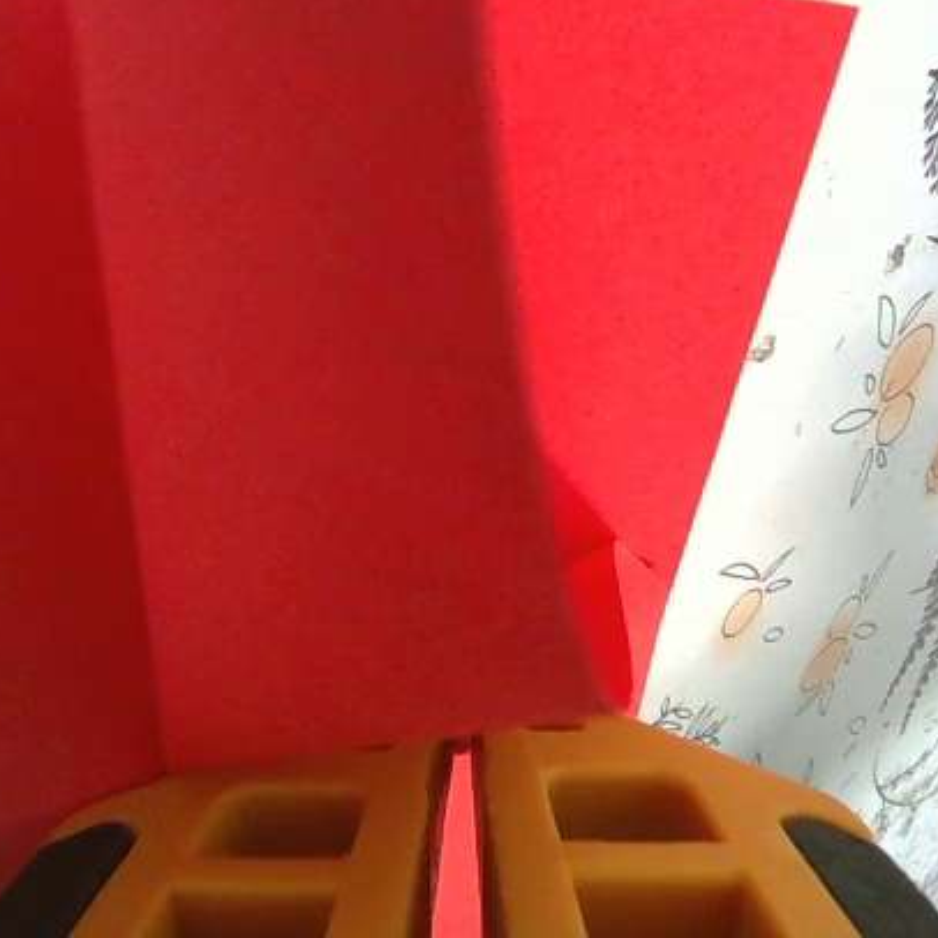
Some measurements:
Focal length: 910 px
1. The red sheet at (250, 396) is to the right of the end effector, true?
no
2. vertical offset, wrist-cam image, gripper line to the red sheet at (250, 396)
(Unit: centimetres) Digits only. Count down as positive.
-4.5
